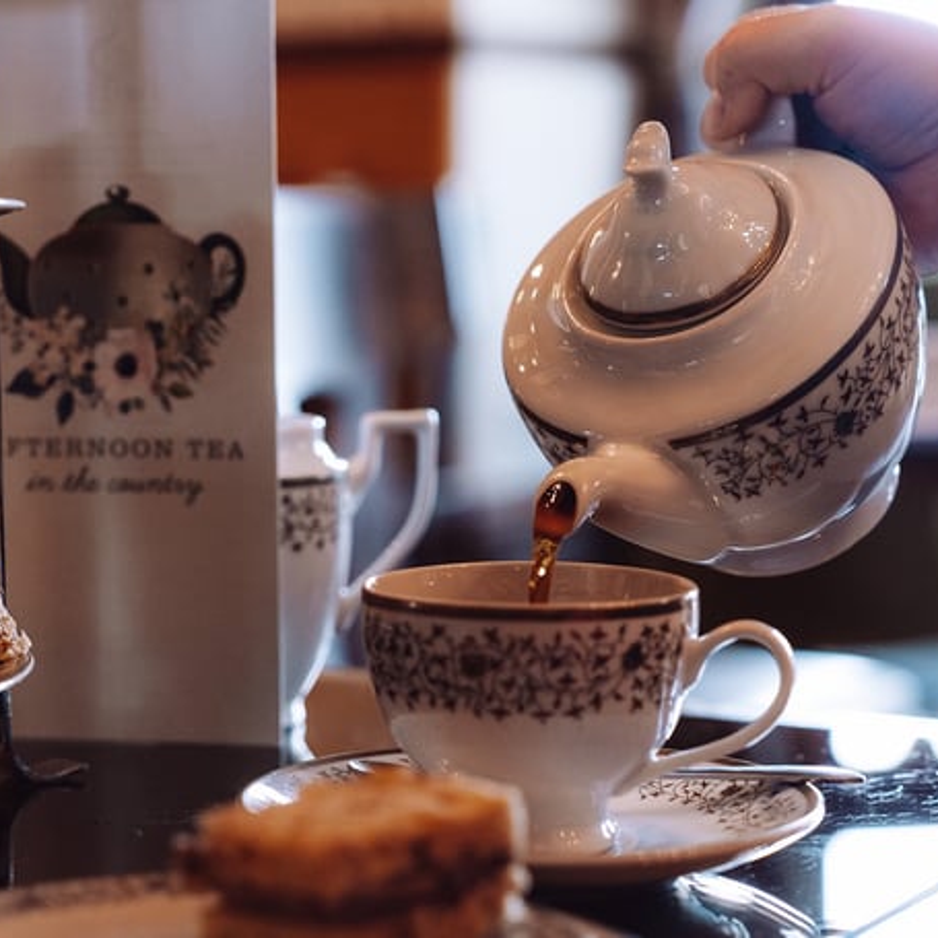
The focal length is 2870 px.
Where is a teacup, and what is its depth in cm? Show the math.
Location: (549, 681)
Edge pixels: (367, 656), (780, 714)
Size in pixels = sqrt((780 - 367)**2 + (714 - 656)**2) = 417 px
True size ~ 10.2 cm
Depth = focal length * true size / size in pixels = 2870 * 10.2 / 417 = 70.2 cm
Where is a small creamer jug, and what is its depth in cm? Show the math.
Location: (328, 537)
Edge pixels: (291, 755), (374, 413)
Size in pixels = sqrt((374 - 291)**2 + (755 - 413)**2) = 352 px
True size ~ 11.8 cm
Depth = focal length * true size / size in pixels = 2870 * 11.8 / 352 = 96.2 cm
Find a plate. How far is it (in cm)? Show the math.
Location: (642, 817)
Edge pixels: (242, 792), (807, 833)
Size in pixels = sqrt((807 - 242)**2 + (833 - 792)**2) = 566 px
True size ~ 14.5 cm
Depth = focal length * true size / size in pixels = 2870 * 14.5 / 566 = 73.5 cm
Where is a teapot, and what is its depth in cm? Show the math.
Location: (722, 353)
Edge pixels: (701, 563), (747, 147)
Size in pixels = sqrt((747 - 701)**2 + (563 - 147)**2) = 419 px
True size ~ 11.2 cm
Depth = focal length * true size / size in pixels = 2870 * 11.2 / 419 = 76.7 cm
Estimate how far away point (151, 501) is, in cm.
92.8
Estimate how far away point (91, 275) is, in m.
0.925
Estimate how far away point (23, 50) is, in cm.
92.9
